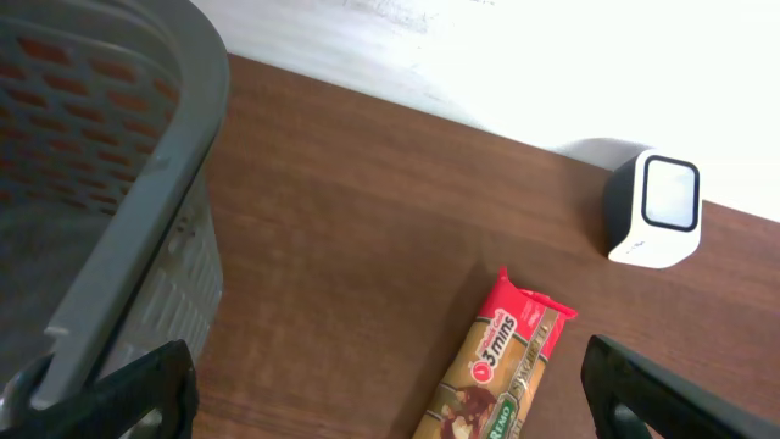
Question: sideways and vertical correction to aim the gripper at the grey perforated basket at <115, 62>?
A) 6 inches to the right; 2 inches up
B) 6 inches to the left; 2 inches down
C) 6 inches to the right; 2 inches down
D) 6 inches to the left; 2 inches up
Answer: D

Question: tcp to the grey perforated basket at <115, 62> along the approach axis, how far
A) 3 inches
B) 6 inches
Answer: B

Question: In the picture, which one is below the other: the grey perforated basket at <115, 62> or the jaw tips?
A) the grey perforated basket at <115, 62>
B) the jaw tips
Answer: B

